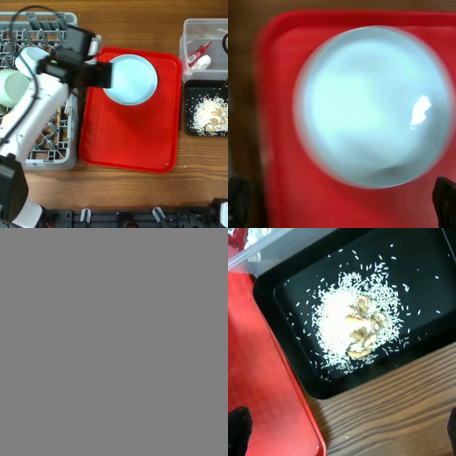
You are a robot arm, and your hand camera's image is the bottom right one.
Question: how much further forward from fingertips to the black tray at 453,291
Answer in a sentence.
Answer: The approach depth from the fingertips to the black tray at 453,291 is about 20.9 cm.

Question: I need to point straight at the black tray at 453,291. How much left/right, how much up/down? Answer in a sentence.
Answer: The horizontal and vertical correction to target the black tray at 453,291 is 13.9 cm to the right and 1.9 cm up.

